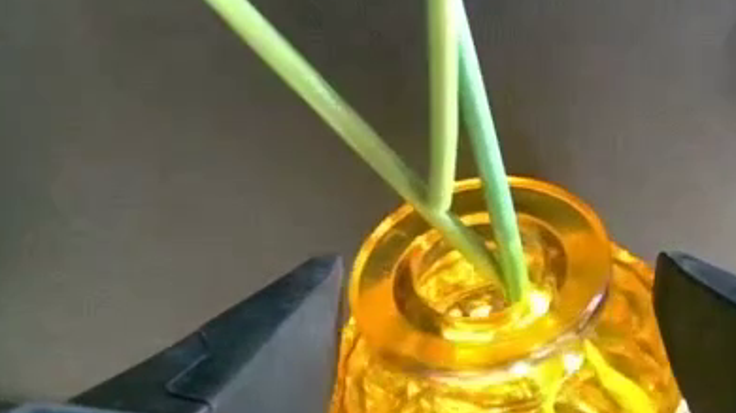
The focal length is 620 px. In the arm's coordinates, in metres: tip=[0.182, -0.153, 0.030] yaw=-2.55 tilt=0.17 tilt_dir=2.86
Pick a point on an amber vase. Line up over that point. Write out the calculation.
Amber vase: pixel (489, 344)
Going straight down, the gripper lands at: (514, 279)
Offset right in the image ≈ -0.006 m
Offset up in the image ≈ -0.003 m
Image right, in the arm's axes = (cos(yaw), sin(yaw)) = (cos(-2.55), sin(-2.55)) = (-0.830, -0.558)
Image up, in the arm's axes = (-sin(yaw), cos(yaw)) = (0.558, -0.830)
Move = offset right × image right + offset up × image up = -0.006 × (-0.830, -0.558) + (-0.003) × (0.558, -0.830) = (0.003, 0.006) m
New position = tip + move = (0.182, -0.153) + (0.003, 0.006) = (0.185, -0.147) m
Distance to move = √(0.003² + 0.006²) = 0.007 m
Already lined up (within 0.02 m)? 0.007 < 0.02, so yes
